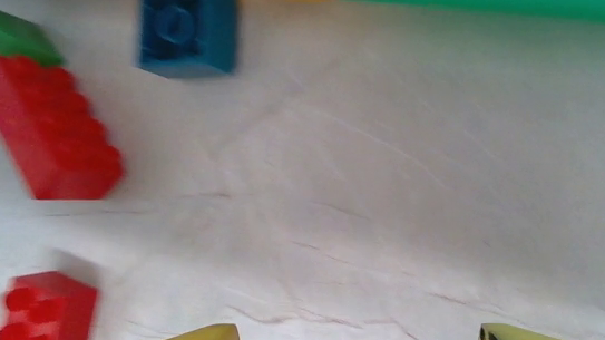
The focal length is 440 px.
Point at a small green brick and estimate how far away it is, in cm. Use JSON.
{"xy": [23, 38], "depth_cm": 19.7}
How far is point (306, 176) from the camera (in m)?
0.166
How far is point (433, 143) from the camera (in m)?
0.151
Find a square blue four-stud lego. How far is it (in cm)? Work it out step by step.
Position in the image: (189, 23)
Edge pixels: (142, 30), (236, 34)
Size in pixels = √((236 - 142)² + (34 - 30)²) = 94 px
Physical size ≈ 3.5 cm
Distance from the camera = focal length · physical size / size in pixels = 440 · 3.5 / 94 = 16.4 cm
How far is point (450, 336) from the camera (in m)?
0.147
